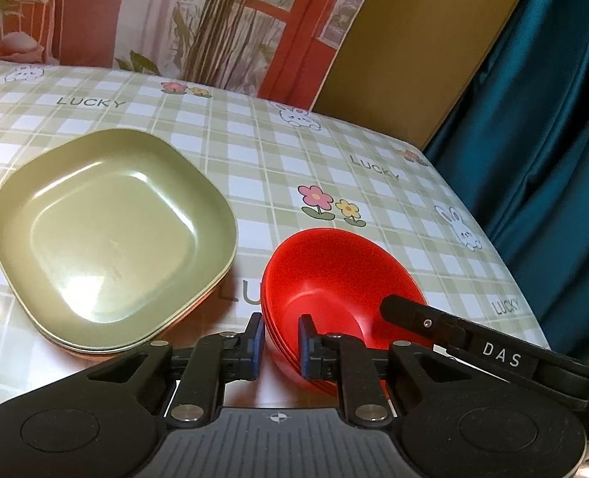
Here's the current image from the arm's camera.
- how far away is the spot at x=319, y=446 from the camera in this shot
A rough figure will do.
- 49 mm
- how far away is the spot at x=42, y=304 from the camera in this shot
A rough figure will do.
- 125 mm
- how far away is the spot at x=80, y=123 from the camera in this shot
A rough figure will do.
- 270 mm
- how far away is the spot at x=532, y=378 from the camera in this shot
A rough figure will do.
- 101 mm
